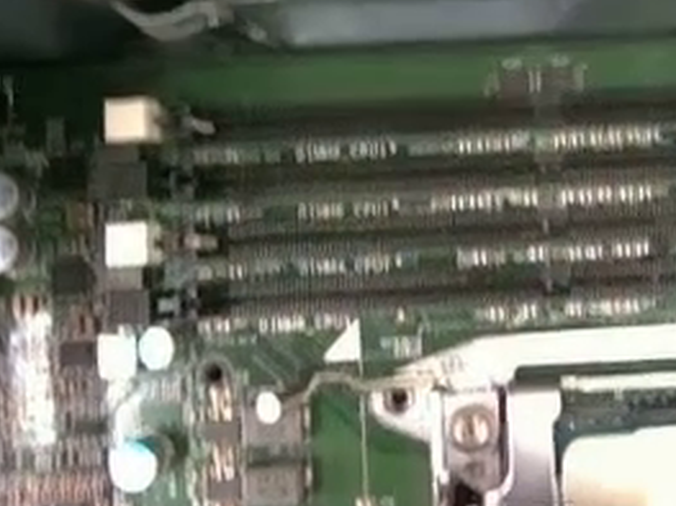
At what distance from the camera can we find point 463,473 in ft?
0.582

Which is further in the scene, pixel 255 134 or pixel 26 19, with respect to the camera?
pixel 255 134

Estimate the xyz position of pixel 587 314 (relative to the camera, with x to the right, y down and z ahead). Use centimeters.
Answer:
(4.4, 1.1, 17.9)

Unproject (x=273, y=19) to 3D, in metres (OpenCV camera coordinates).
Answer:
(-0.011, -0.041, 0.178)

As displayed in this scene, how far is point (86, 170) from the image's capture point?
0.189 m

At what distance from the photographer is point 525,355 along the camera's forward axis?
0.179 m

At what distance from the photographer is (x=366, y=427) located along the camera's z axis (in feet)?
0.602

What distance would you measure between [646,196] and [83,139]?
0.332 feet

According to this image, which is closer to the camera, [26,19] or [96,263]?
[26,19]

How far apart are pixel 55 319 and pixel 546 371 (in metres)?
0.087

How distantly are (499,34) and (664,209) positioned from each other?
1.70 inches

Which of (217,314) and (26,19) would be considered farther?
(217,314)

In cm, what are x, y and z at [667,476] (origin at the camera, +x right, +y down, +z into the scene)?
(5.6, 3.8, 17.1)

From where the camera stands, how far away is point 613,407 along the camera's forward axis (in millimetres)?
174

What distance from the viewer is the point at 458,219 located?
18.1cm

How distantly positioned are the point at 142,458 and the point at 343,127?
0.215 feet

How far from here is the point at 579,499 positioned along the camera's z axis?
0.568 ft

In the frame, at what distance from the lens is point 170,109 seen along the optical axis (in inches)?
6.89

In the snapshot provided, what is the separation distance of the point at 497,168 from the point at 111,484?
8.7cm

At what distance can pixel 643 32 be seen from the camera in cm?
17.6

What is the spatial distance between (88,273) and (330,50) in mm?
58
